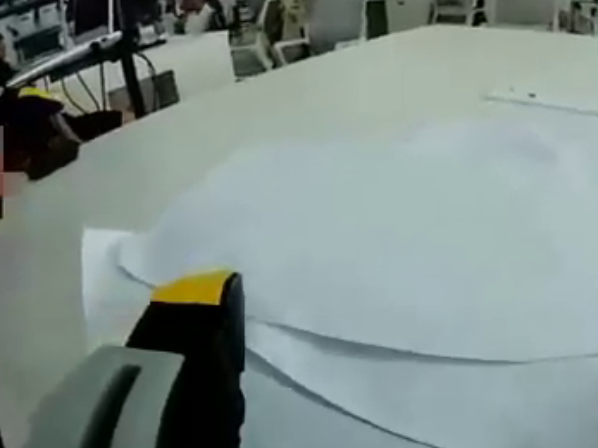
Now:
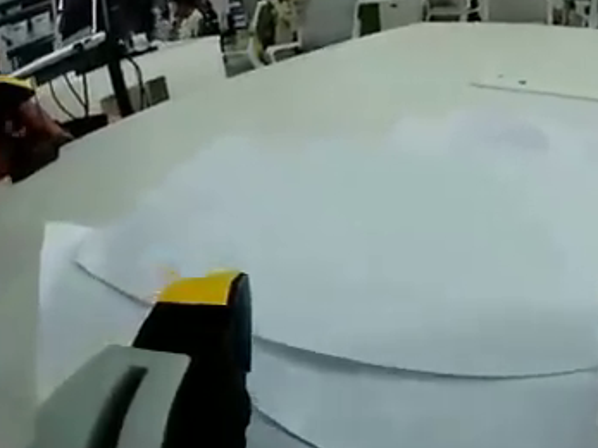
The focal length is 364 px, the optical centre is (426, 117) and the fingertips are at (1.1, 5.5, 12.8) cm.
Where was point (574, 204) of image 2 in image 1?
[578, 213]
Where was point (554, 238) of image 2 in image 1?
[559, 243]
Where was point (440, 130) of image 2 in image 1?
[450, 138]
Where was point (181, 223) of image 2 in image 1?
[199, 224]
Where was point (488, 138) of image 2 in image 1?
[499, 150]
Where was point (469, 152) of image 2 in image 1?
[481, 163]
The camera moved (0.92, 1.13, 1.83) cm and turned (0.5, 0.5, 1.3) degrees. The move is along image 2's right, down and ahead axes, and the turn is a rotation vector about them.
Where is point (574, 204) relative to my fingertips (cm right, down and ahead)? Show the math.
Same point in image 1: (578, 213)
Lens distortion: too large to triangulate
Depth ≈ 19.2 cm
Right of the camera ≈ 8.5 cm
Down from the camera ≈ 5.0 cm
From the fingertips = (right, down, depth) - fingertips = (8.5, 5.0, 19.2) - (1.1, 5.5, 12.8) = (7.4, -0.5, 6.4) cm
Would the fingertips close on that exact spot? no
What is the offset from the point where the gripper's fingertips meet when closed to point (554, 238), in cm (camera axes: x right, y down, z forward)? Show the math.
Same point in image 1: (559, 243)
Lens distortion: too large to triangulate
Depth ≈ 16.8 cm
Right of the camera ≈ 6.4 cm
Down from the camera ≈ 6.1 cm
From the fingertips = (right, down, depth) - fingertips = (6.4, 6.1, 16.8) - (1.1, 5.5, 12.8) = (5.3, 0.6, 4.0) cm
Would the fingertips close on that exact spot? no
